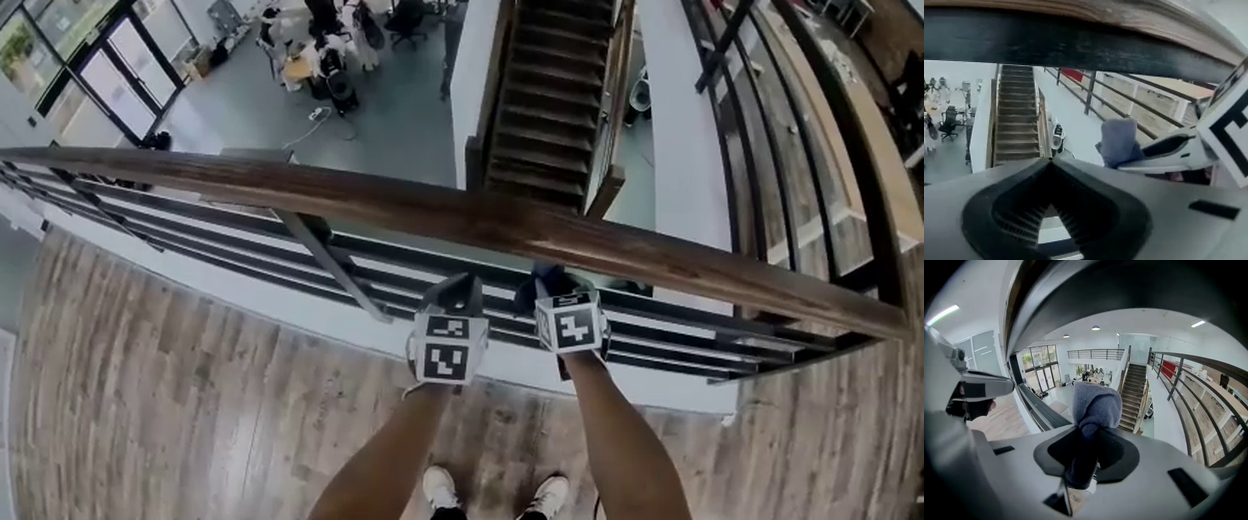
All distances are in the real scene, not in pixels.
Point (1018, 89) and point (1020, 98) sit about 0.4 meters from each other.
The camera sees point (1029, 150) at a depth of 4.3 meters.
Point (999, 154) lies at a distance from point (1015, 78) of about 2.9 meters.
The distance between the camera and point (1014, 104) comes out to 4.7 meters.
